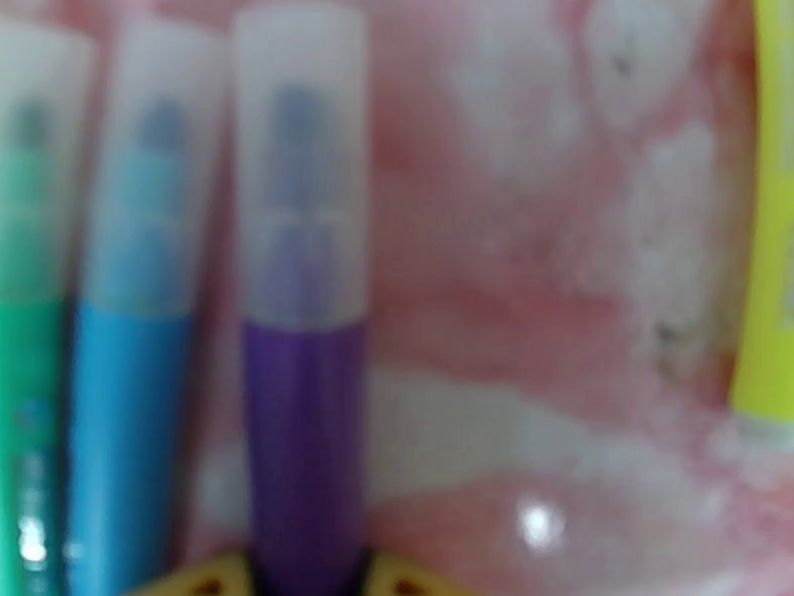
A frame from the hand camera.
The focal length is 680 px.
Query: Guess how far the purple marker is from the lens. Answer in cm. A rough figure will do. Number only.
Result: 7
Query: I'd like to know the distance between the purple marker at x=302, y=54 and the frosted cap at x=168, y=87. Answer in cm. A rough figure will do. Number only.
Result: 2
